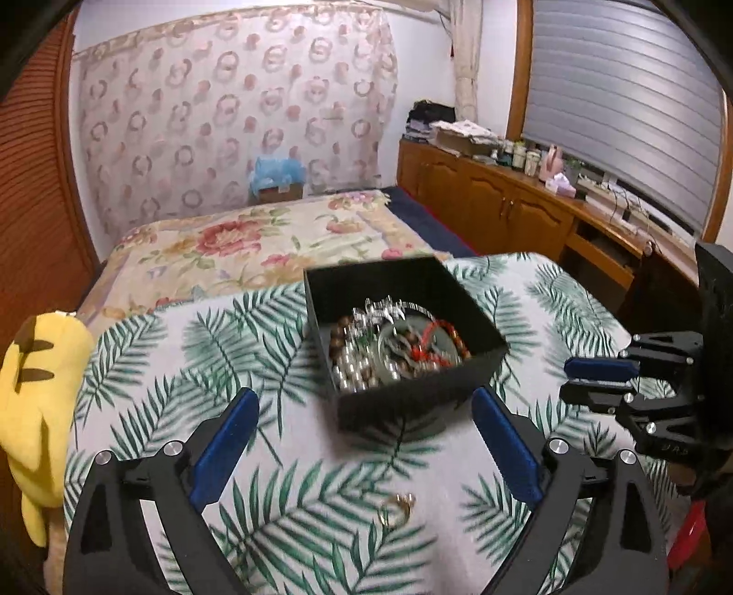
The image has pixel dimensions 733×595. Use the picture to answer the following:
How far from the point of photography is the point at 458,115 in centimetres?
166.4

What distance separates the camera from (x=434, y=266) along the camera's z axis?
266mm

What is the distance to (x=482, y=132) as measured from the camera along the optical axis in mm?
1417

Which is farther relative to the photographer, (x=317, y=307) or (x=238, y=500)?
(x=317, y=307)

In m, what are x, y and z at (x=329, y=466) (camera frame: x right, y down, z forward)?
(-0.025, 0.104, 0.168)

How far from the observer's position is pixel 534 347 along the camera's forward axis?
0.260 meters

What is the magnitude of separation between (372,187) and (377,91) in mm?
799

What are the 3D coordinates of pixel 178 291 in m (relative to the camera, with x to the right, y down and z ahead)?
(-0.567, -0.061, 0.715)

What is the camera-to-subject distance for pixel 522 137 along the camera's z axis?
147.1 centimetres

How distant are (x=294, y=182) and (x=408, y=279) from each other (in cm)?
178.1

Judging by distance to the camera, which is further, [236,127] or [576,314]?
[236,127]

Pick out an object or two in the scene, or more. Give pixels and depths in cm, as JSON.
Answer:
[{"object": "palm-leaf printed cloth", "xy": [256, 348], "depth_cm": 24.0}, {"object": "matt black box", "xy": [412, 398], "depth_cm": 18.1}]

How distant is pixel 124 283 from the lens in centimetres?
67.6

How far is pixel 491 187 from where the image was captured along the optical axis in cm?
136.6

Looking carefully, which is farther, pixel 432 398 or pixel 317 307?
pixel 317 307

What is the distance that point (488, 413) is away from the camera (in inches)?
3.83

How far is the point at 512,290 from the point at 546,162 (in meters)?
1.441

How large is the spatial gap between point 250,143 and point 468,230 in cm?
157.3
